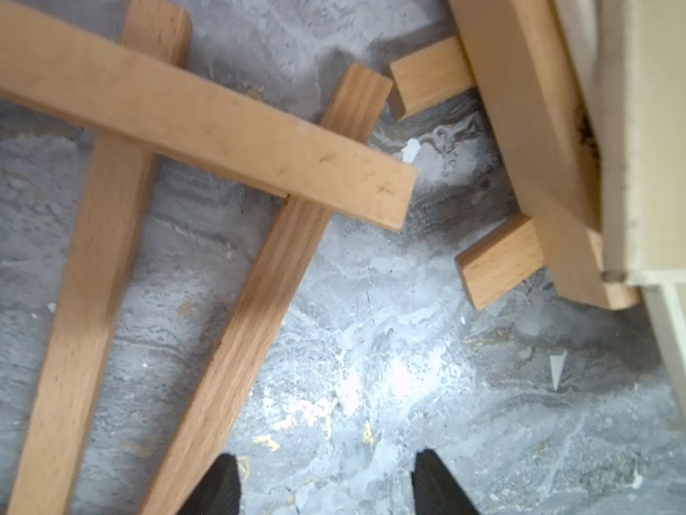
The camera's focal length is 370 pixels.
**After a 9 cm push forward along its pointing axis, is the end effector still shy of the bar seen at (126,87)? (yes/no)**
No

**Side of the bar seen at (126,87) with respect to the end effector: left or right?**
Left

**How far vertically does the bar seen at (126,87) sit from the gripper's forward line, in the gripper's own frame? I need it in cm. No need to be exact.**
Up: 8 cm

